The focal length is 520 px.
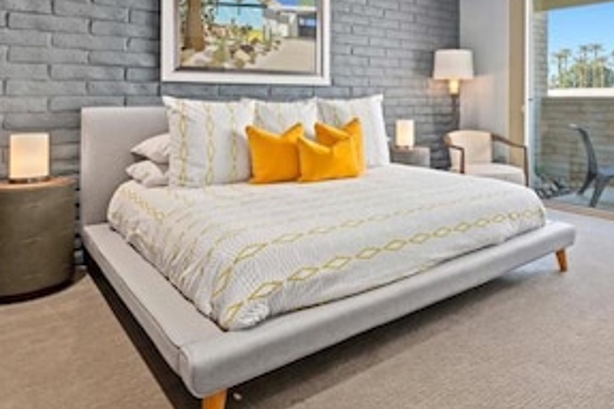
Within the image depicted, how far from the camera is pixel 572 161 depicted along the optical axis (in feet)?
15.7

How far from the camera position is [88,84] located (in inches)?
151

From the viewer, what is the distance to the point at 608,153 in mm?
4356

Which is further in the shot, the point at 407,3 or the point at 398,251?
the point at 407,3

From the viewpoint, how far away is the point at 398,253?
242cm

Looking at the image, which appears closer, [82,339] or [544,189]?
[82,339]

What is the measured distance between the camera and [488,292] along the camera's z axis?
298 centimetres

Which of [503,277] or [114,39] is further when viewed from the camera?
[114,39]

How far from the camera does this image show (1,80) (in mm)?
3597

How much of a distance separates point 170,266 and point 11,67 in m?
1.91

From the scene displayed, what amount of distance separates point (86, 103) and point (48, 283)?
1.15m

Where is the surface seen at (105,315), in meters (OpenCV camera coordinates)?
(-0.95, 0.52, 3.16)

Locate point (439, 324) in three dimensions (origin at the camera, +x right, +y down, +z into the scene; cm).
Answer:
(68, 58, 265)

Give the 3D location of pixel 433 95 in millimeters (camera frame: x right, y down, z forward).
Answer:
(1405, -1203, 5519)

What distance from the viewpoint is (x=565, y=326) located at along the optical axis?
247cm

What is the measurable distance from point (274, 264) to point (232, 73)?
2.52 m

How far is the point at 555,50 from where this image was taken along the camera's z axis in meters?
4.72

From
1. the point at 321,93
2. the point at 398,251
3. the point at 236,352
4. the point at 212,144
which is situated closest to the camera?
the point at 236,352

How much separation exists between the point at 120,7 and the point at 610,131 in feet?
13.5

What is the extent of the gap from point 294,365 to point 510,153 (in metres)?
3.61

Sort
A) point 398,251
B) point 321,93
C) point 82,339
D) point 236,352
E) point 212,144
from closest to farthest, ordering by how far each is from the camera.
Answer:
point 236,352
point 398,251
point 82,339
point 212,144
point 321,93

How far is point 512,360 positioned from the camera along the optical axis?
2.24m

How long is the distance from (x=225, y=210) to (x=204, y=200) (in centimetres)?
33
